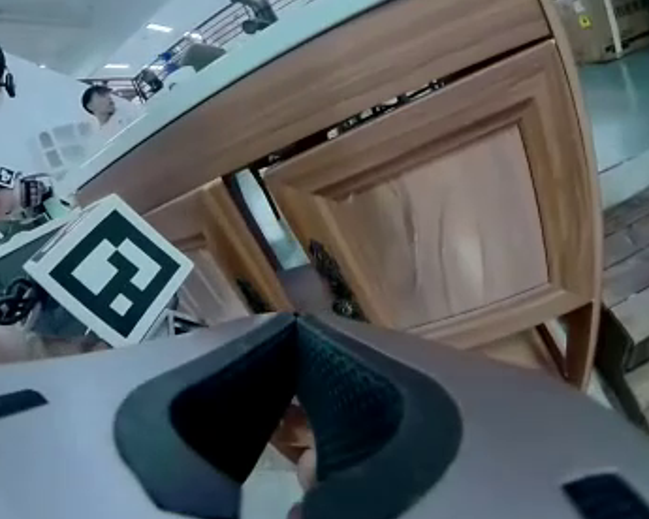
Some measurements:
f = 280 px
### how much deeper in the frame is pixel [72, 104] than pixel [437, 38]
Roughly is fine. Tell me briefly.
Looks like 277 cm.

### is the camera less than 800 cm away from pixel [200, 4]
Yes.

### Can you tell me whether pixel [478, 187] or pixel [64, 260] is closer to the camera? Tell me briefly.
Pixel [64, 260].

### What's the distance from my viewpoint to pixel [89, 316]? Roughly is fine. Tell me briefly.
Looks like 13 cm.

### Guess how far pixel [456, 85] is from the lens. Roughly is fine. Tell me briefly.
The depth is 18 cm.

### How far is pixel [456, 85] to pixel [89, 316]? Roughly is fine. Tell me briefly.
The distance is about 28 cm.

